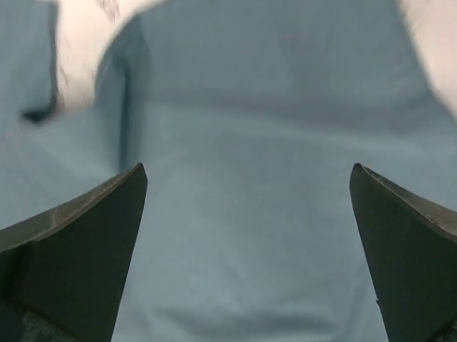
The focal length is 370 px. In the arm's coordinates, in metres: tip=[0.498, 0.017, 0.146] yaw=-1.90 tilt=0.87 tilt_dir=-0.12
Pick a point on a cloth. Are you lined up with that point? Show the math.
Cloth: pixel (275, 77)
Spot straight below the gripper: (289, 148)
Error right in the picture ~ -0.011 m
Error up in the picture ~ 0.053 m
Picture right, in the arm's axes = (cos(yaw), sin(yaw)) = (cos(-1.90), sin(-1.90)) = (-0.323, -0.946)
Picture up, in the arm's axes = (-sin(yaw), cos(yaw)) = (0.946, -0.323)
Move = error right * picture right + error up * picture up = -0.011 * (-0.323, -0.946) + 0.053 * (0.946, -0.323) = (0.054, -0.007) m
Target = tip + move = (0.498, 0.017) + (0.054, -0.007) = (0.552, 0.010) m
Distance to move = sqrt(0.054**2 + (-0.007)**2) = 0.054 m
Lined up (within 0.02 m)? 0.054 >= 0.02, so no
